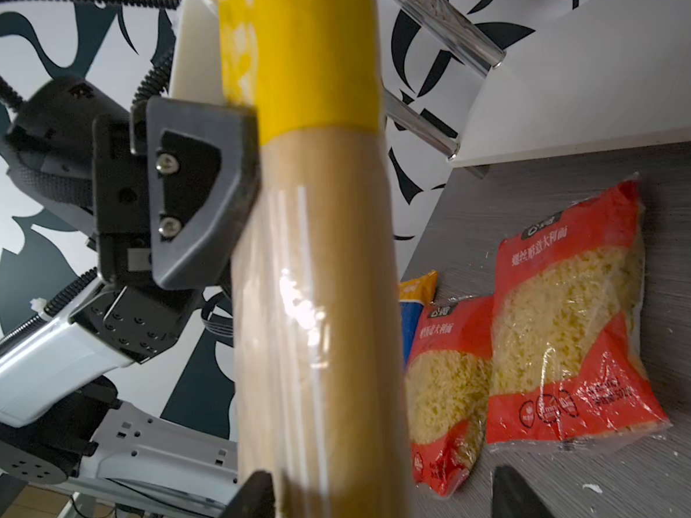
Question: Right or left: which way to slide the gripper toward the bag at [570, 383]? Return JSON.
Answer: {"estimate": "right"}

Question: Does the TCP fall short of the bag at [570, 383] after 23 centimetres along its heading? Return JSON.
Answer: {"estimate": false}

